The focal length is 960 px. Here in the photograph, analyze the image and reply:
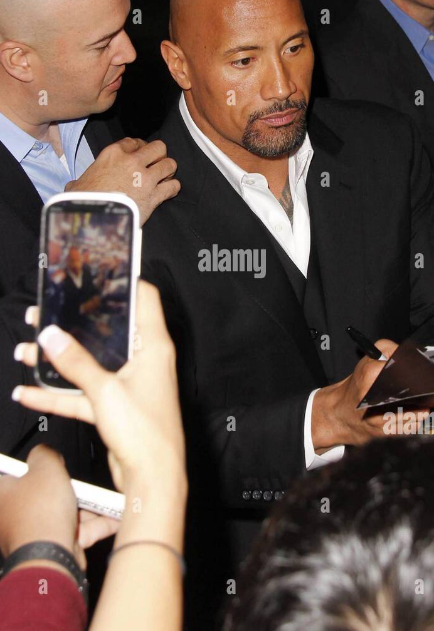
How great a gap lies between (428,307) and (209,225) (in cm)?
70

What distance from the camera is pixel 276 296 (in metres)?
2.32

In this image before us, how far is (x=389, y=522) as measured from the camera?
904 mm

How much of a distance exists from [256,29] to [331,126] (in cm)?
45

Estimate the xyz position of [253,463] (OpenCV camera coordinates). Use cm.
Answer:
(9, 35, 226)

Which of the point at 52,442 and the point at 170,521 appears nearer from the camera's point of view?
the point at 170,521

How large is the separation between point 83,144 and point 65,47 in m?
0.35

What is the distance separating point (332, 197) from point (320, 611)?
5.73 feet

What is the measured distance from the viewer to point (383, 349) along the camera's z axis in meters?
2.14

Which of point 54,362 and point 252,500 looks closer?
point 54,362

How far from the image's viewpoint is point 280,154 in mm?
2352

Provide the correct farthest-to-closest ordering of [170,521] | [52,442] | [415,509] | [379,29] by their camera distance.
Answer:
[379,29] → [52,442] → [170,521] → [415,509]

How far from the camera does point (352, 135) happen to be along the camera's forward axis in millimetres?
2625

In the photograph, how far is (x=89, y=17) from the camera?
2.45 m

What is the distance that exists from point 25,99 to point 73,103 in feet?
0.45

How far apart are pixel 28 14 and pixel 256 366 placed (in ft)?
3.48

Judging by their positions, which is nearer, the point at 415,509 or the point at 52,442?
the point at 415,509

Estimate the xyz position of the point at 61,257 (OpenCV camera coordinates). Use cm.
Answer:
(-23, -9, 142)

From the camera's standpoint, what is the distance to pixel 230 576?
251cm

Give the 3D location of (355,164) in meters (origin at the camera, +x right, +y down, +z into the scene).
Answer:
(0.38, -0.41, 2.57)

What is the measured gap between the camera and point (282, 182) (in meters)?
2.51

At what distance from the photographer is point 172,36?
8.17 ft

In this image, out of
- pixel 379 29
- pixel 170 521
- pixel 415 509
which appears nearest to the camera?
pixel 415 509
